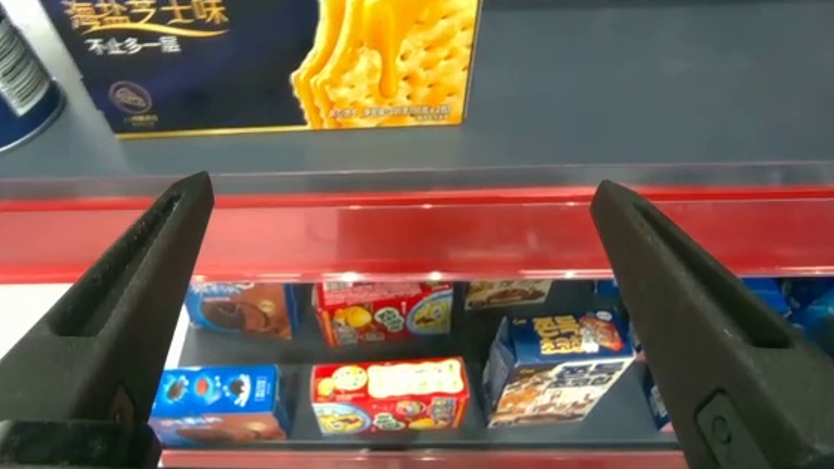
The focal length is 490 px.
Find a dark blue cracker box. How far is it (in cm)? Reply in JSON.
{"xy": [219, 402], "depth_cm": 45.0}
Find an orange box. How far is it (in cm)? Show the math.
Location: (387, 395)
Endpoints: (311, 400), (467, 392)
Apparent size = sqrt((467 - 311)^2 + (400 - 392)^2) = 156 px
Real size: about 14.5 cm
Distance from the camera = focal length * real size / apparent size = 490 * 14.5 / 156 = 45.5 cm
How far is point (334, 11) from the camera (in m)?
0.178
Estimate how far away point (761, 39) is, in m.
0.255
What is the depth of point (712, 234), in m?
0.202
